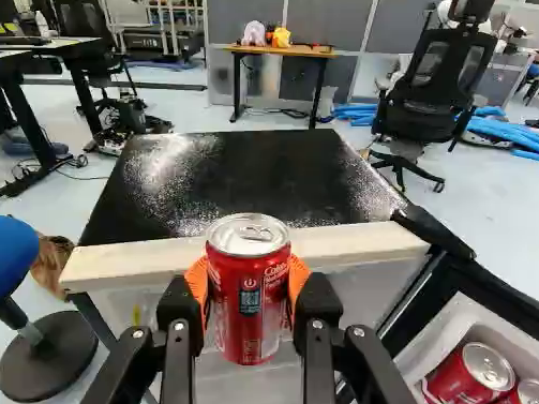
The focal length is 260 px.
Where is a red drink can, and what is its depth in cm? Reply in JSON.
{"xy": [249, 244], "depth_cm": 16.5}
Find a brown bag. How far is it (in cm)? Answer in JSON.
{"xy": [56, 248], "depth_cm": 95.8}
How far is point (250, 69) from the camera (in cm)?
288.3
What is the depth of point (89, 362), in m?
0.856
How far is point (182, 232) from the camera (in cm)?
32.1
